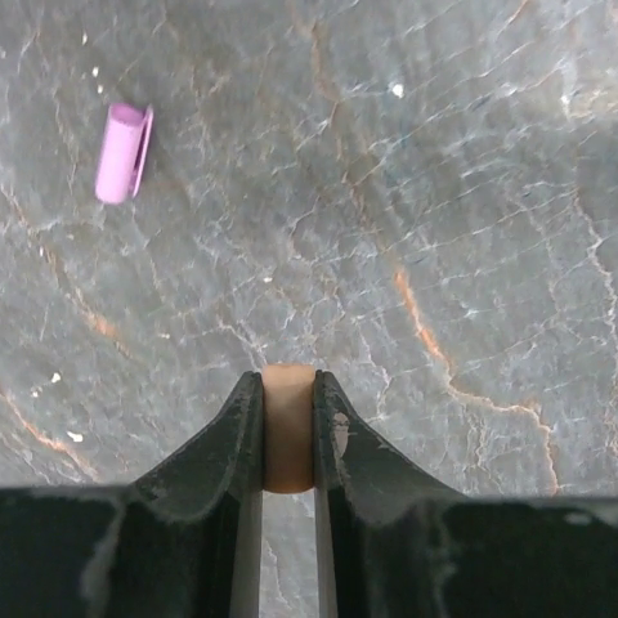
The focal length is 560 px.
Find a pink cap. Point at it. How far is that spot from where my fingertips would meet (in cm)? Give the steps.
Where the fingertips would meet: at (289, 380), depth: about 14.9 cm
Pink cap: at (126, 121), depth: about 23.5 cm
Ahead = object depth - fingertip depth = 23.5 - 14.9 = 8.6 cm
Right of the fingertips: about -7.0 cm
Down from the fingertips: about -9.9 cm
Straight-line distance = sqrt(ahead^2 + right^2 + down^2) = sqrt(8.6^2 + (-7.0)^2 + (-9.9)^2) = 14.9 cm
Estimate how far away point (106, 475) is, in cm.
37.5
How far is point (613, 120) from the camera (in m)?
0.21
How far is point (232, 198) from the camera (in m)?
0.26
